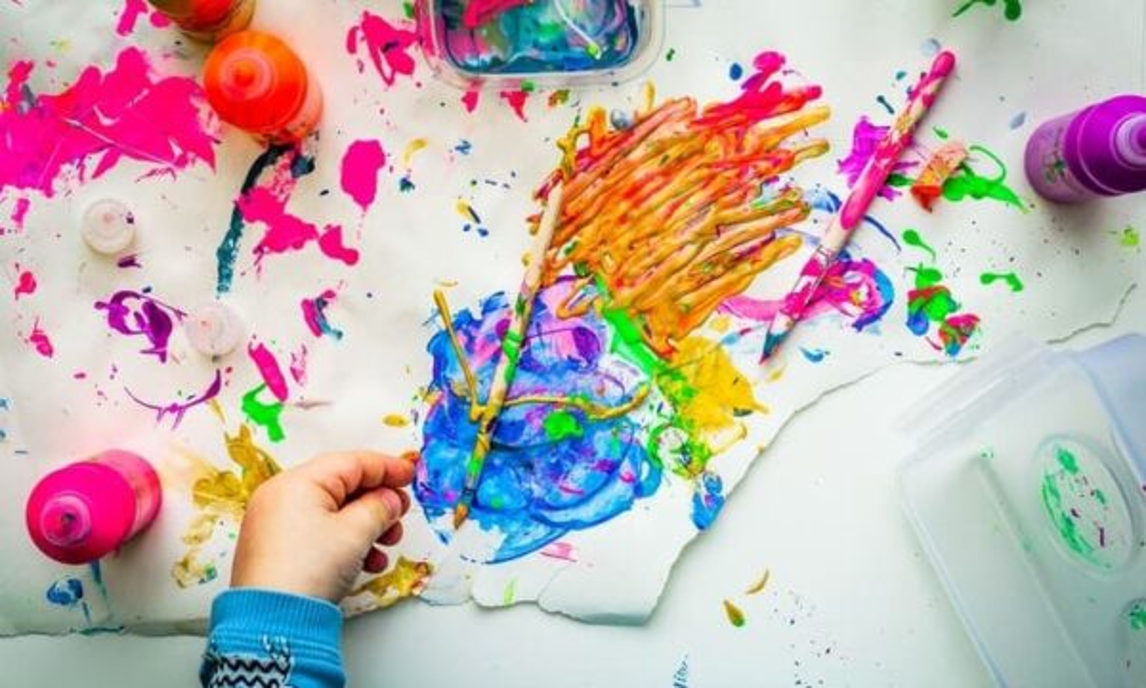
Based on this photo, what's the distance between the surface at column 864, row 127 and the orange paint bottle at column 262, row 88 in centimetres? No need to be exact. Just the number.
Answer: 29
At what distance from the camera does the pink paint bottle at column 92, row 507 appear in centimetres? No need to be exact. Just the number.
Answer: 69
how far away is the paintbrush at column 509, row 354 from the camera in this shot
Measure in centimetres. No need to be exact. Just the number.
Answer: 72
